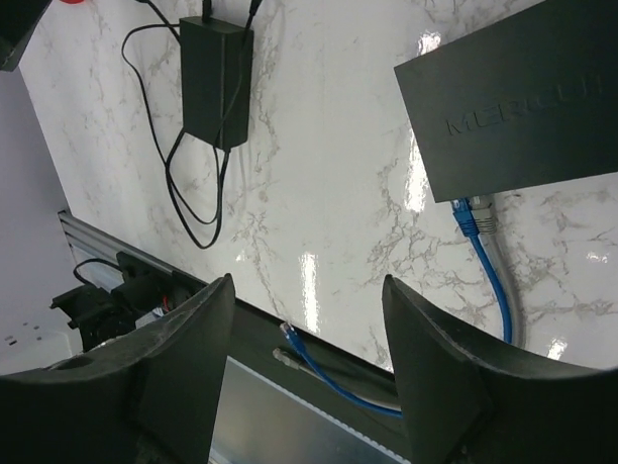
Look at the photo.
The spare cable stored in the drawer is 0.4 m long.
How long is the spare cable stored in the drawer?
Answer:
The spare cable in the drawer is 0.4 m long.
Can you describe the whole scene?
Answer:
Two dark gripper fingers reach in from the bottom of the view above a pale, marble-patterned surface. A dark panel with raised lettering lies on the right with a blue and a grey cable at its edge, and a black box with black cords sits at the upper left. More cable ends and some dark equipment can be seen near the lower left.
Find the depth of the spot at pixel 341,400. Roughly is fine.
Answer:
About 49 cm
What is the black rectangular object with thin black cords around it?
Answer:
It is a black box that looks like a power adapter.
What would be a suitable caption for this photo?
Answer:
A gripper hovers over a marble-patterned surface with network cables and black electronics.
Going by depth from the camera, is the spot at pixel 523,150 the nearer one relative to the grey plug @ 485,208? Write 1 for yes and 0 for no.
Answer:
1
